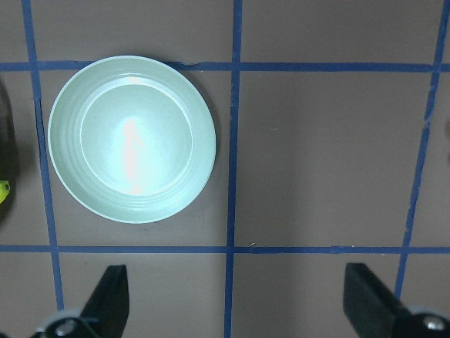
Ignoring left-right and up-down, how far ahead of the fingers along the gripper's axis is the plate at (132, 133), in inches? 11.6
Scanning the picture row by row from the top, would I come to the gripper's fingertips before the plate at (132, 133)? Nope
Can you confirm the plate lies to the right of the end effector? Nope
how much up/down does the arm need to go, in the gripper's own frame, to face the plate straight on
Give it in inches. 1.6 up
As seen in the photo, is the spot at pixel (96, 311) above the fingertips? Nope
